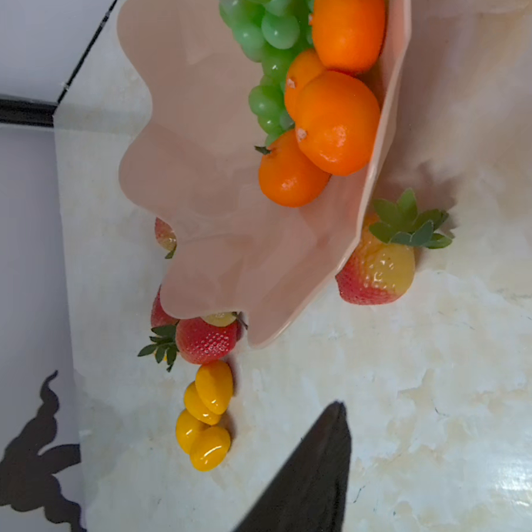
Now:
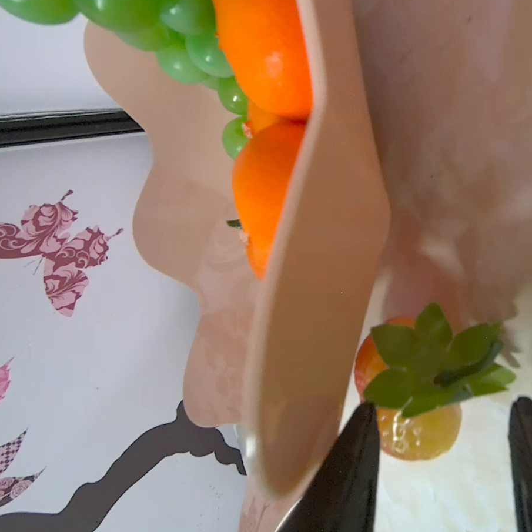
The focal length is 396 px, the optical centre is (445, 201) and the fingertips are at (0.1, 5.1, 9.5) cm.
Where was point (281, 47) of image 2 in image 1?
[356, 27]
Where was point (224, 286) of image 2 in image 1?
[209, 224]
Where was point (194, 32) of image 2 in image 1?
[278, 14]
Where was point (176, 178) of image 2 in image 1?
[168, 132]
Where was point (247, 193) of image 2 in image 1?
[320, 99]
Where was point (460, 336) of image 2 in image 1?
[421, 215]
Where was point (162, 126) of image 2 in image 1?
[168, 90]
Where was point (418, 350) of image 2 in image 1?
[397, 217]
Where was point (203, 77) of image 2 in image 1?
[261, 46]
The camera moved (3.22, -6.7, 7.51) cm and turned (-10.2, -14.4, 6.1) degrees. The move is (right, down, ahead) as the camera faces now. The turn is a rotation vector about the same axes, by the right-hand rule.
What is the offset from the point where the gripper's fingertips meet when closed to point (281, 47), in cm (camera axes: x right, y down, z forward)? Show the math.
Match in image 1: (356, 27)
Lens distortion: small
With the camera's turn undone = (356, 27) rotated by (10.2, 14.4, -6.1) degrees = (430, -52)
Disparity in x = 430 - 281 = 149 px
Pixels from centre = 430 - 445 = -15 px
Depth = (focal length * move right - pixels from centre * move ahead) / disparity = (396 * 3.22 - (-15) * 7.51) / 149 = (1275.12 - (-112.65)) / 149 = 1387.77 / 149 = 9.3 cm
Right of the camera: about -3.9 cm
Down from the camera: about -3.4 cm
From the fingertips = (right, down, depth) - fingertips = (-3.9, -3.4, 9.3) - (0.1, 5.1, 9.5) = (-4.0, -8.5, -0.2) cm
Would the fingertips close on that exact spot? no
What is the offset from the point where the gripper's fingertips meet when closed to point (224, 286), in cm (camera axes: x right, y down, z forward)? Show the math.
Match in image 1: (209, 224)
Lens distortion: small
With the camera's turn undone = (209, 224) rotated by (10.2, 14.4, -6.1) degrees = (328, 172)
Disparity in y = 172 - 286 = -114 px
Pixels from centre = 172 - 201 = -29 px
Depth = (focal length * move down - pixels from centre * move ahead) / disparity = (396 * (-6.7) - (-29) * 7.51) / (-114) = (-2653.2 - (-217.79)) / (-114) = -2435.41 / (-114) = 21.4 cm
Right of the camera: about -12.0 cm
Down from the camera: about 4.3 cm
From the fingertips = (right, down, depth) - fingertips = (-12.0, 4.3, 21.4) - (0.1, 5.1, 9.5) = (-12.1, -0.8, 11.9) cm
Would the fingertips close on that exact spot? no
